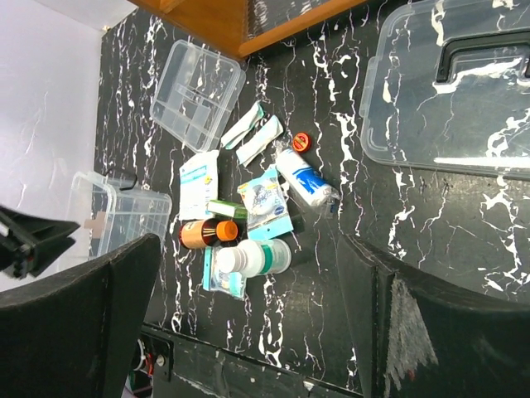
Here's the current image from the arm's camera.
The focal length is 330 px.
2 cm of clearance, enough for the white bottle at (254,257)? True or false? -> false
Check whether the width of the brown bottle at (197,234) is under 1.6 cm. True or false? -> false
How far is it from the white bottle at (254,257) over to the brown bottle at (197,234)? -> Around 14.0 cm.
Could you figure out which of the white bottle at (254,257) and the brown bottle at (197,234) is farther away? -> It would be the brown bottle.
